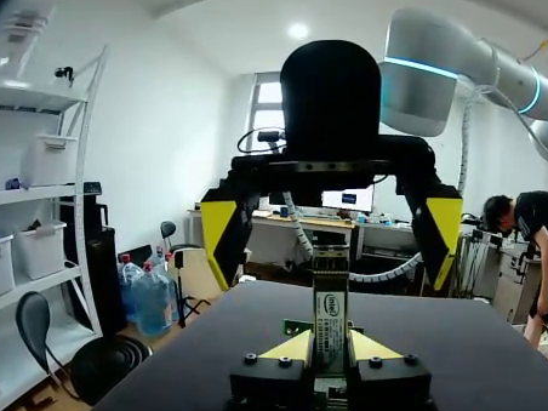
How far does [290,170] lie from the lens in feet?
0.572

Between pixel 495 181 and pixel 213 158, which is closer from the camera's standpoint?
pixel 495 181

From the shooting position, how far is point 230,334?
1.336ft

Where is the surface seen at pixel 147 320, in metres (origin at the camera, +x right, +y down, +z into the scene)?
(-0.938, 0.753, 1.513)

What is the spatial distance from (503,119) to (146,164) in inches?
158.50

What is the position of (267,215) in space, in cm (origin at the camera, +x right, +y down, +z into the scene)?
(-7.1, 10.1, 269.6)

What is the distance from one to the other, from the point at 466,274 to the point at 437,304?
218.5 centimetres

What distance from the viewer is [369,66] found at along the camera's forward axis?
0.458ft

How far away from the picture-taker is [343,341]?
10.5 cm

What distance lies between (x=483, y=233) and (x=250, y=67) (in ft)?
10.766

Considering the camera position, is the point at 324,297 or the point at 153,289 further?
the point at 153,289

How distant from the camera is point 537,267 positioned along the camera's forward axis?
3.250 ft

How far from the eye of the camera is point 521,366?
0.665 feet

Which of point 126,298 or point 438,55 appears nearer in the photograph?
point 438,55

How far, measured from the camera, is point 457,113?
7.813 feet

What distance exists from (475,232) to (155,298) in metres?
2.753

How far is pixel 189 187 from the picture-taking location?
2865 mm

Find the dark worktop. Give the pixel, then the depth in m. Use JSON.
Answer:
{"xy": [513, 388], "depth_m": 0.168}
